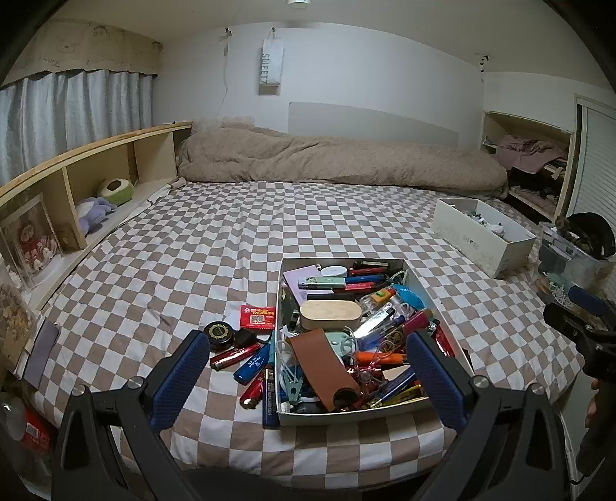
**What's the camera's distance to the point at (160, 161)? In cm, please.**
Approximately 95.7 cm.

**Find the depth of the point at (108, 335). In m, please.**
About 0.295 m from the camera.

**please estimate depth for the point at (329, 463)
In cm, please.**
20.5 cm.

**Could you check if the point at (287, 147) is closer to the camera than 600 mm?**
no

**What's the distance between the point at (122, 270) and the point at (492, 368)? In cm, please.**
approx 79.8 cm

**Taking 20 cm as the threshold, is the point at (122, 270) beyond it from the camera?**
yes

